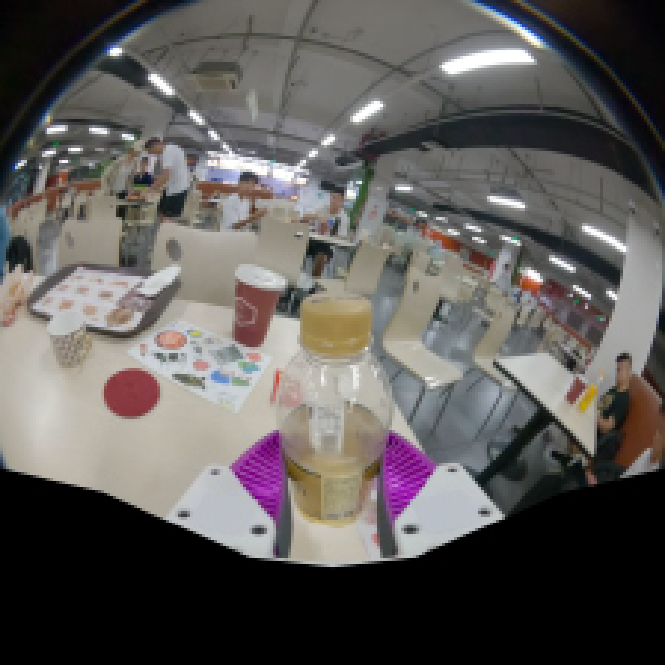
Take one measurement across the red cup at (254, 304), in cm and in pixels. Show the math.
Real span ≈ 6.4 cm
Opposite edges: (236, 304), (275, 306)
Span in pixels = √((275 - 236)² + (306 - 304)²) = 39 px
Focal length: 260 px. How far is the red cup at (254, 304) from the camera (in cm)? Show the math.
Distance = focal length × real span / span in pixels = 260 × 6.4 / 39 = 42.7 cm
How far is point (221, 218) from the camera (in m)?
2.204
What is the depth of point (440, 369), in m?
1.328
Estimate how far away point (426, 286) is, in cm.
137.1
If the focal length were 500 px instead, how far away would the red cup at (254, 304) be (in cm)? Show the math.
Distance = focal length × real span / span in pixels = 500 × 6.4 / 39 = 82.1 cm
